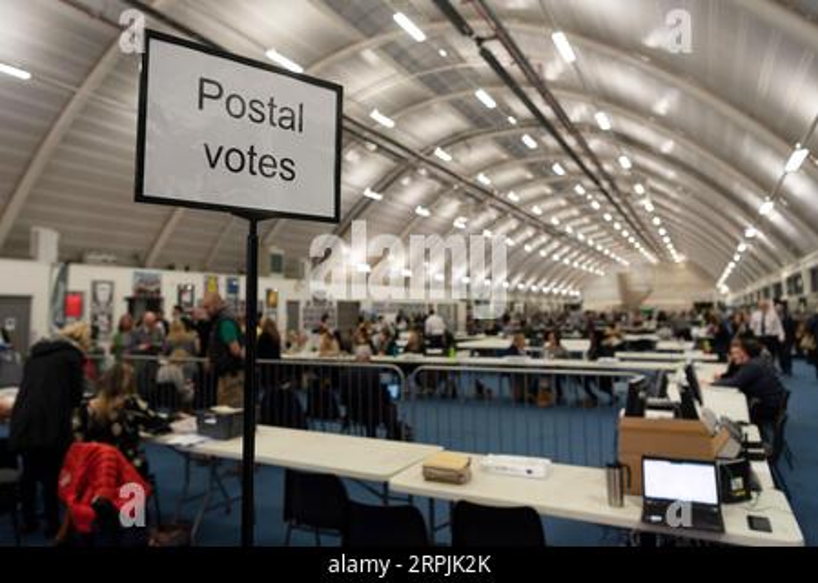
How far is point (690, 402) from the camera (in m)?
2.957
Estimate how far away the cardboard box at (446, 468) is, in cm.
276.0
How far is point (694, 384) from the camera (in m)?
3.939
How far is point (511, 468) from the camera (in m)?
2.900
